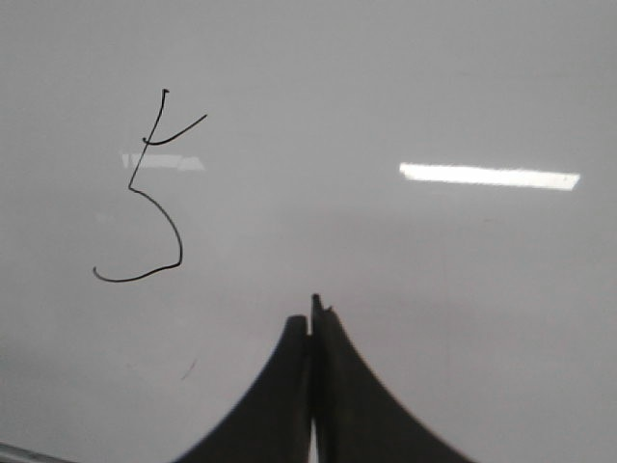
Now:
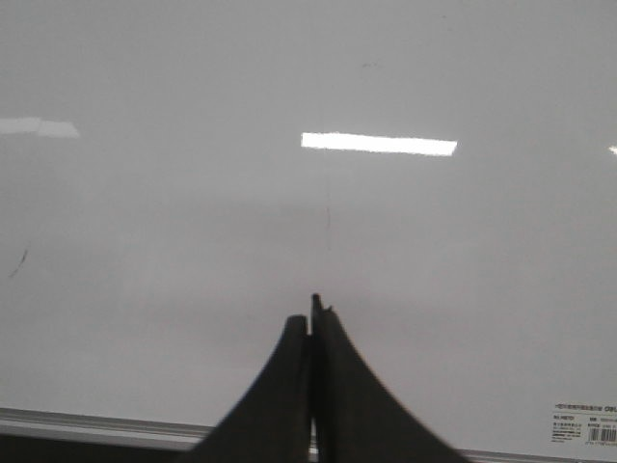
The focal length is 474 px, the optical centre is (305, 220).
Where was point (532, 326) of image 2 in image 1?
out of view
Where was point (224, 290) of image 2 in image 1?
hidden
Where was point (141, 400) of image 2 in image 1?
out of view
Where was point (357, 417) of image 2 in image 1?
on the gripper
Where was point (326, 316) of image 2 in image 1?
on the gripper
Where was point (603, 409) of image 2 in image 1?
out of view
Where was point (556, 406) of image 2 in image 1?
out of view
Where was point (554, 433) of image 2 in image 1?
out of view
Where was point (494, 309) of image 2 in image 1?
out of view
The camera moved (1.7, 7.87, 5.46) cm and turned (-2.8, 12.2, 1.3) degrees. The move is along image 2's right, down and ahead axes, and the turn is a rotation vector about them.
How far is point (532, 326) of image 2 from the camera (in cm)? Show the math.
Same point in image 1: out of view, so can't triangulate
Estimated depth ≈ 30.8 cm
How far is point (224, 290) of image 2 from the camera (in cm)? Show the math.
Same point in image 1: hidden, so can't triangulate
Estimated depth ≈ 31.6 cm
